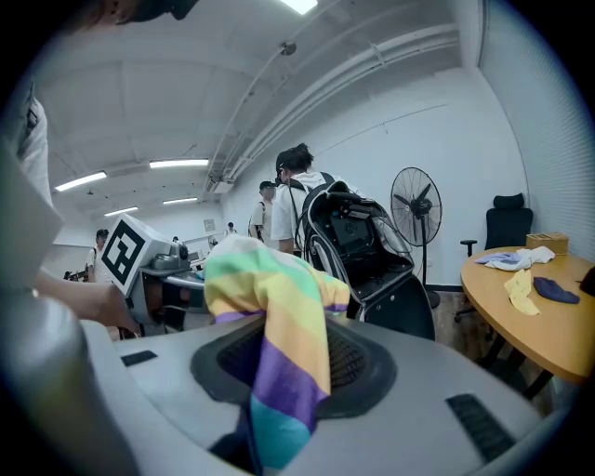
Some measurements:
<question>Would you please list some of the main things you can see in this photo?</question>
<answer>There is a draped piece of fabric, a black backpack-like case, a standing fan, an office chair, a wooden table with cloths and a box on it, and several people.</answer>
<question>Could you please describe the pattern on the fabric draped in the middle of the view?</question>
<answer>It has broad stripes in colours such as green, yellow, orange, purple and teal.</answer>
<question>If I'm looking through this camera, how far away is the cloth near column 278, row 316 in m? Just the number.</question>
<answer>0.09</answer>
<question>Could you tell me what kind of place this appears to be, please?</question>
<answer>It appears to be an indoor workspace with white walls, exposed ceiling pipes and bright strip lights.</answer>
